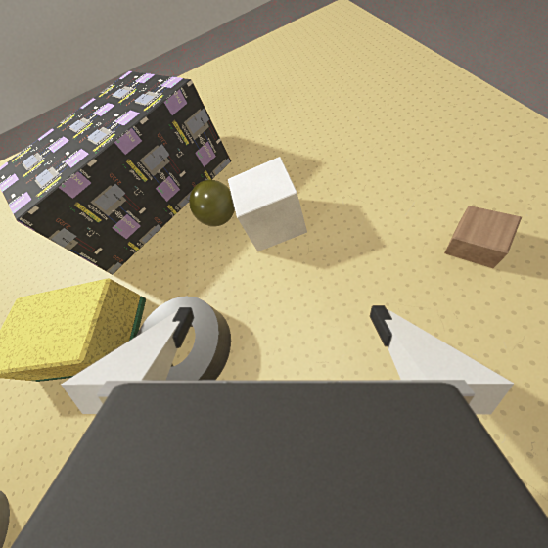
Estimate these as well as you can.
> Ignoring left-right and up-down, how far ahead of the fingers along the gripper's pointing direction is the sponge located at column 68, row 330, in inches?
0.7
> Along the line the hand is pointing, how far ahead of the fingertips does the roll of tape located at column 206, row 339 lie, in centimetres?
0.9
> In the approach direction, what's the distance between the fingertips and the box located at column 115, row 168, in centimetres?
10.9
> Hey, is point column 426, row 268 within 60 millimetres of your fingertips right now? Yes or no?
no
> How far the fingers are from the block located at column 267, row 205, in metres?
0.074
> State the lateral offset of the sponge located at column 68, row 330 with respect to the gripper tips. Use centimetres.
left: 14.3
